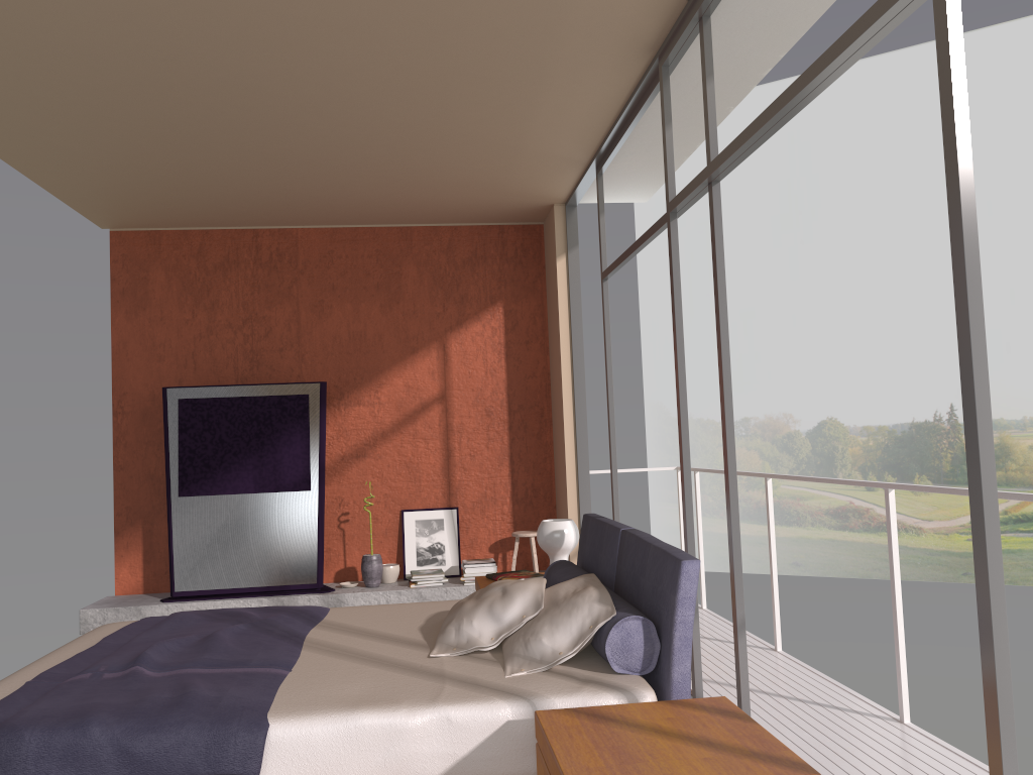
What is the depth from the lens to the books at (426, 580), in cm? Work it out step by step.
Edge pixels: (409, 581), (447, 579)
Real size across the view ≈ 29.4 cm
Apparent size = √((447 - 409)² + (581 - 579)²) = 38 px
Focal length ≈ 890 px
Distance = focal length · real size / apparent size = 890 · 29.4 / 38 = 688.6 cm
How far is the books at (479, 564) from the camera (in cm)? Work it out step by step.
Edge pixels: (462, 566), (496, 564)
Real size across the view ≈ 26.2 cm
Apparent size = √((496 - 462)² + (566 - 564)²) = 34 px
Distance = focal length · real size / apparent size = 890 · 26.2 / 34 = 685.8 cm
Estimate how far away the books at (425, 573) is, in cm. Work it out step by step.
Edge pixels: (410, 573), (444, 573)
Real size across the view ≈ 26.4 cm
Apparent size = 444 - 410 = 34 px
Distance = focal length · real size / apparent size = 890 · 26.4 / 34 = 691.1 cm
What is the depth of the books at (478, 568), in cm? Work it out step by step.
Edge pixels: (463, 569), (497, 568)
Real size across the view ≈ 26.3 cm
Apparent size = √((497 - 463)² + (569 - 568)²) = 34 px
Distance = focal length · real size / apparent size = 890 · 26.3 / 34 = 688.4 cm
